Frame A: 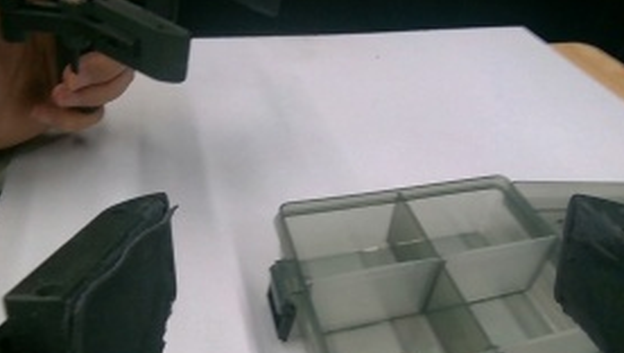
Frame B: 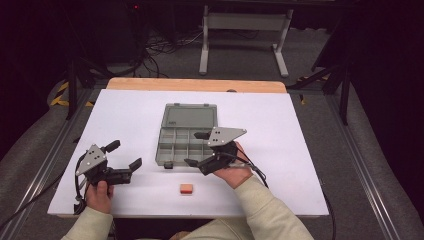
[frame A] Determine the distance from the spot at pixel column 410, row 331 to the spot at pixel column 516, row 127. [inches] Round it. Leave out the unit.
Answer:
9
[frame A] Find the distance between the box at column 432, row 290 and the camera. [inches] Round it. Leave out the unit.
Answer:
9
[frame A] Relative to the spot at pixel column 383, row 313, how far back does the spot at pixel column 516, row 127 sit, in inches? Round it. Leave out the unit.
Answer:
6
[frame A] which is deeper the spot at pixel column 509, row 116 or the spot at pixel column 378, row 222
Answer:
spot at pixel column 509, row 116
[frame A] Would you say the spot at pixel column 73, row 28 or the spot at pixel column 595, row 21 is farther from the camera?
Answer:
spot at pixel column 595, row 21
